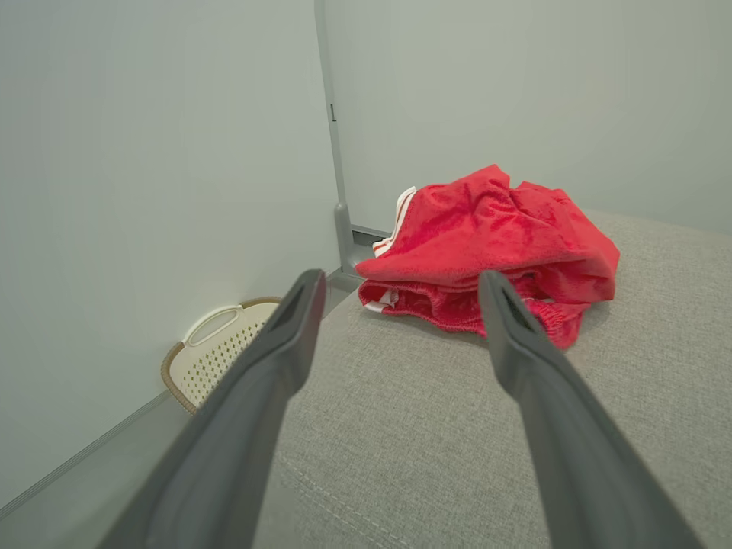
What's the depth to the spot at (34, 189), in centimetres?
42.9 centimetres
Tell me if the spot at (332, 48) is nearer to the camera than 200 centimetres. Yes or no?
yes
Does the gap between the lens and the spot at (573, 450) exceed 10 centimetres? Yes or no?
no
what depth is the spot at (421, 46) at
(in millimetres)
780 millimetres
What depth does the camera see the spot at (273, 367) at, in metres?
0.075 metres
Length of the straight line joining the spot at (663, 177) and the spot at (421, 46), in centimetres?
55.8 centimetres
